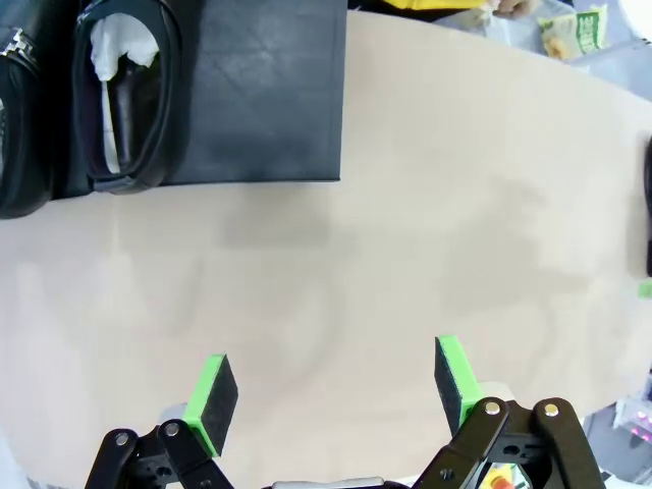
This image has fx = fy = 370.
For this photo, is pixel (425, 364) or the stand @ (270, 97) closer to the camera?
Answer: The stand @ (270, 97).
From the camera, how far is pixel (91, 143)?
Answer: 20.5 centimeters.
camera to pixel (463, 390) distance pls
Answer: 9.9 centimeters.
